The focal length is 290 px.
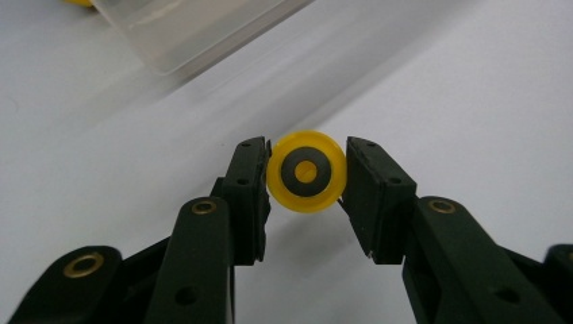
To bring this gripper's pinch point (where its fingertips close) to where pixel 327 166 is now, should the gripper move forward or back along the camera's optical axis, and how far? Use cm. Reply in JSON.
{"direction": "back", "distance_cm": 2.1}

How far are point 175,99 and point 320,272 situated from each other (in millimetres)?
118

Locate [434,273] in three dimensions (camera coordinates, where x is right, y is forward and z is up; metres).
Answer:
(0.030, 0.060, -0.023)

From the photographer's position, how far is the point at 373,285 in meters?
0.127

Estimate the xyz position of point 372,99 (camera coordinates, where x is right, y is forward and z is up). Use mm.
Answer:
(45, 155, 33)

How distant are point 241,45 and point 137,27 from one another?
68 mm

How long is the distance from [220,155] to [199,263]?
9.9 centimetres

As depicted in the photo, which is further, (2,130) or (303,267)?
(2,130)

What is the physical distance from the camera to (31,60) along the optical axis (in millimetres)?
177

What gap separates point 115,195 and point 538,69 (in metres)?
0.230

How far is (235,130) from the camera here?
15.4cm

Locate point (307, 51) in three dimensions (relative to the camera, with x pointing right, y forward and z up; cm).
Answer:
(1.2, 16.7, 6.3)

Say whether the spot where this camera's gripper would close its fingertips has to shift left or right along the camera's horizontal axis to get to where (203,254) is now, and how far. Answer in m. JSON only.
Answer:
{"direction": "left", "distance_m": 0.026}

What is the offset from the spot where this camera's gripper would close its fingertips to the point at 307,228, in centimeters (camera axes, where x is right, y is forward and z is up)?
(0.0, 2.3, -2.4)

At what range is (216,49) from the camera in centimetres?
17.1

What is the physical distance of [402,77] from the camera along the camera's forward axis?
158mm

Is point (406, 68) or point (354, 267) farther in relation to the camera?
point (406, 68)

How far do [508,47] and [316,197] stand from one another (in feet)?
0.495

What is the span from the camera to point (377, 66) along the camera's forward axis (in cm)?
16.1

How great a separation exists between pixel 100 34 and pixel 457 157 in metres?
0.217

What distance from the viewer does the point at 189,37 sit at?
17.4 cm

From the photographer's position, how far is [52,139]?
0.158 meters

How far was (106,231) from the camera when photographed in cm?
14.1

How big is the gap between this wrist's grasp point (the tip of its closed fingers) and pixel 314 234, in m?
0.034

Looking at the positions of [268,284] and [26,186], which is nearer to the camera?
[268,284]
